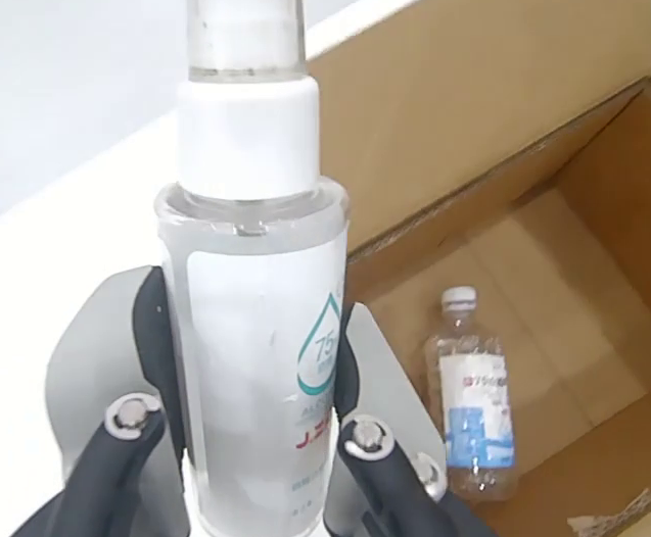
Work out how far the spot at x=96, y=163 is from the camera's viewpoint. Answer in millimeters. It's roughly 520 mm from the lens.
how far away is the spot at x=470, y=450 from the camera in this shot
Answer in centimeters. It's roughly 36.7 cm from the lens.
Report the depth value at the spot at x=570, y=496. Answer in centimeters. Roughly 36.1 cm from the viewpoint.
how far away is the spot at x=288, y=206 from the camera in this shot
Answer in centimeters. It's roughly 9.8 cm from the lens.
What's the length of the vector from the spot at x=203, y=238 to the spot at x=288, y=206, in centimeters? Roughly 1.8 cm in a straight line.
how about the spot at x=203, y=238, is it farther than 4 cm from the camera Yes
